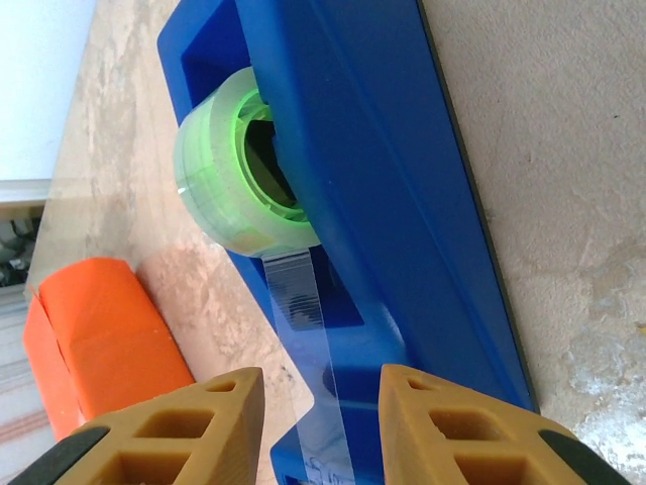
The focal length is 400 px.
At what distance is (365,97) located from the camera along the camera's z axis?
98 mm

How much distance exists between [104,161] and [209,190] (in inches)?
12.87

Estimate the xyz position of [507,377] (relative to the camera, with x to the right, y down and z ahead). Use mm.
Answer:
(54, 39, 113)

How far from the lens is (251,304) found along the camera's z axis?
23.0 centimetres

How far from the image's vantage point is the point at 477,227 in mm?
121

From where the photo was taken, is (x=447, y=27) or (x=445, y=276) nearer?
(x=445, y=276)

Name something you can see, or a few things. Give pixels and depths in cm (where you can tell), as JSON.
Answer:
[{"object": "clear tape strip", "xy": [298, 293]}, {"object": "green roll", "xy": [233, 172], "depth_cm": 9.0}, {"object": "orange parcel", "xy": [102, 323], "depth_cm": 28.2}]

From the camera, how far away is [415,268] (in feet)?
0.33

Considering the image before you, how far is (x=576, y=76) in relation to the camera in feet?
0.35

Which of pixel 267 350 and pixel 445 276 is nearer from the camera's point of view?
pixel 445 276

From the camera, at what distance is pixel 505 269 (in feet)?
0.41

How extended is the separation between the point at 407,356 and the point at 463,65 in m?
0.09

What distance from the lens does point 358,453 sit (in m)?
0.10

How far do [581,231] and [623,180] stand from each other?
0.02 metres

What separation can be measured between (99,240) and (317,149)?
0.39 m

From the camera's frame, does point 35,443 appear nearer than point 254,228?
No

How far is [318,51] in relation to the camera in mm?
91

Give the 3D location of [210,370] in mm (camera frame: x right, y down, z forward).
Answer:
(-77, 91, 278)
